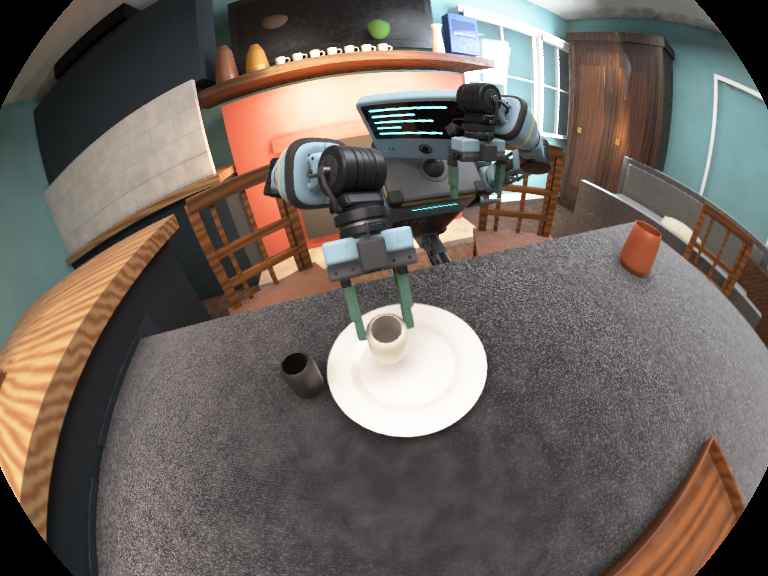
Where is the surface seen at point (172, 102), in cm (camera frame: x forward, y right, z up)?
(94.9, -140.8, 123.5)

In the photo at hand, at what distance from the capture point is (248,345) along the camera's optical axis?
0.47 metres

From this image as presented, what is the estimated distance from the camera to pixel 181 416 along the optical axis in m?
0.33

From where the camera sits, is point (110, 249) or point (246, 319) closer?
point (246, 319)

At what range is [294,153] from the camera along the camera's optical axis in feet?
1.04

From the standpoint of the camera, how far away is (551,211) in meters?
1.17

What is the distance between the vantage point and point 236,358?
440mm

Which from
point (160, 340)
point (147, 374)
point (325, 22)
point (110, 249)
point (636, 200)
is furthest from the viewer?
point (636, 200)

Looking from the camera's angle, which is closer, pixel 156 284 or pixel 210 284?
pixel 156 284

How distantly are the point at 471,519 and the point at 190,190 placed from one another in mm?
2025

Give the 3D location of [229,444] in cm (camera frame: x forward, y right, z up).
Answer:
(30.1, -24.6, -25.0)

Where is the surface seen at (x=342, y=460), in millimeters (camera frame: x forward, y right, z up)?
(290, -57, -235)

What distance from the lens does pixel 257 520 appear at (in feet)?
0.69

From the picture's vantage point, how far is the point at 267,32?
1.12 metres

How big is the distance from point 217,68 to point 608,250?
2349mm

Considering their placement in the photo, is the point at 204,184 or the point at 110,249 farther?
the point at 204,184

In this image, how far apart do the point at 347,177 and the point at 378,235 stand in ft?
0.26

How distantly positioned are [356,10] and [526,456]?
105.21 inches

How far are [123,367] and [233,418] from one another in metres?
0.43

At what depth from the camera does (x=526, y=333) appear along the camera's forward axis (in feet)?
1.39

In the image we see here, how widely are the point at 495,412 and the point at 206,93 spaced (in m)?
2.13

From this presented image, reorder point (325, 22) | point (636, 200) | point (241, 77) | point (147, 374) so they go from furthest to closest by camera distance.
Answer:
point (636, 200)
point (325, 22)
point (241, 77)
point (147, 374)

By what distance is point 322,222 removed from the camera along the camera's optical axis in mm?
2011
